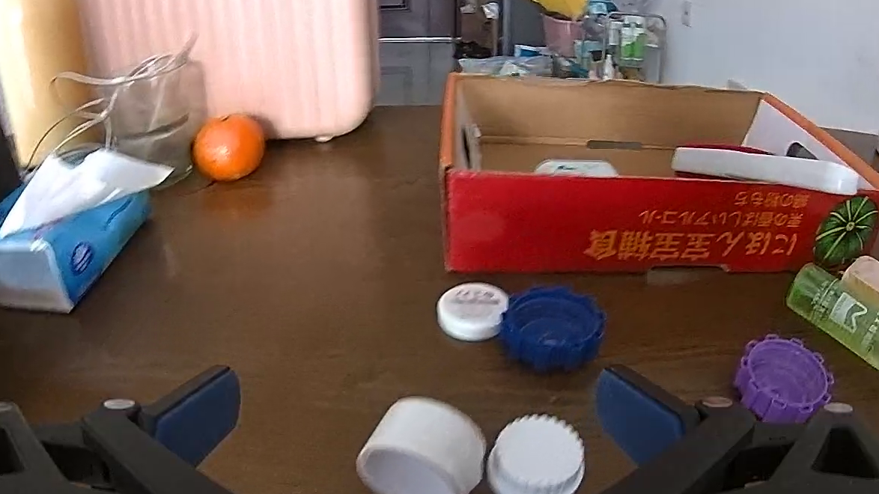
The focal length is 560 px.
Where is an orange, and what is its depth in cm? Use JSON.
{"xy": [228, 147], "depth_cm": 46.0}
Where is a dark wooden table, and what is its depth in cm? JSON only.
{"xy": [303, 258], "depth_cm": 37.2}
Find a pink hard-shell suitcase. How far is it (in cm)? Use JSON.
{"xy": [232, 15], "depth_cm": 47.1}
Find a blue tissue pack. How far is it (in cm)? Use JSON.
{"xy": [52, 243], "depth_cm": 29.7}
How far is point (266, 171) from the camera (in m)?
0.50
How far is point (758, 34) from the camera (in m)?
1.23
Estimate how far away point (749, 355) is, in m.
0.24
